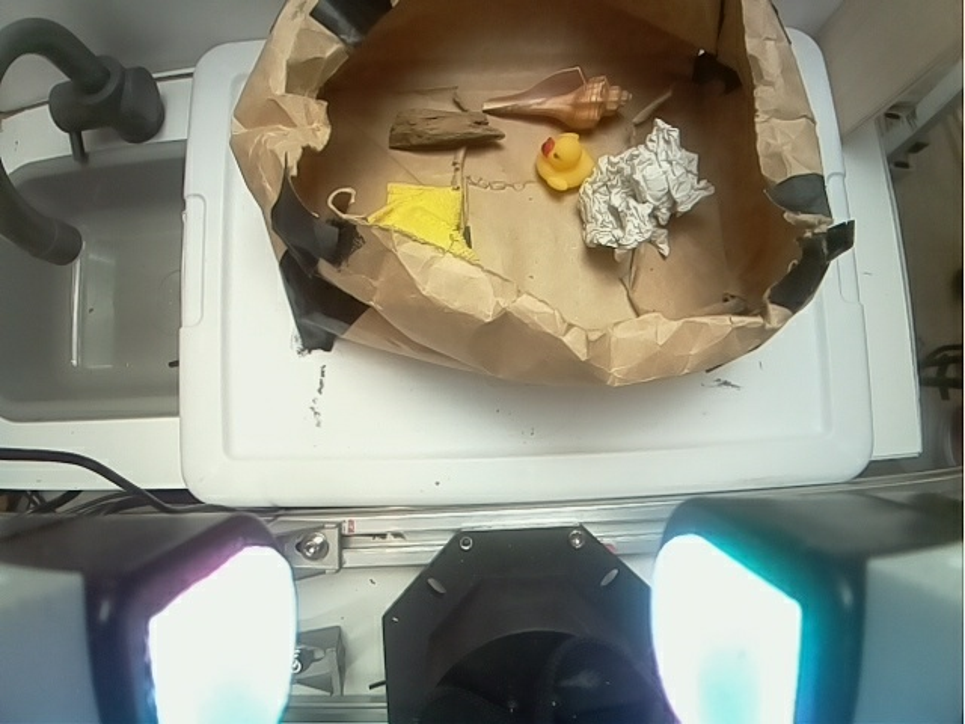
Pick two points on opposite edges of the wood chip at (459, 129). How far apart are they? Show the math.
Real size: about 6.6 cm
Endpoints: (389, 129), (499, 129)
Apparent size = 499 - 389 = 110 px
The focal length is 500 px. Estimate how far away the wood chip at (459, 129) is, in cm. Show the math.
Depth = focal length * real size / apparent size = 500 * 6.6 / 110 = 30.0 cm
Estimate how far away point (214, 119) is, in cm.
30.3
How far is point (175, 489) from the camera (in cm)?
30.5
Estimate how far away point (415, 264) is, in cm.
18.5
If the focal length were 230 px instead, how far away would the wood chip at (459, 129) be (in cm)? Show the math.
Depth = focal length * real size / apparent size = 230 * 6.6 / 110 = 13.8 cm
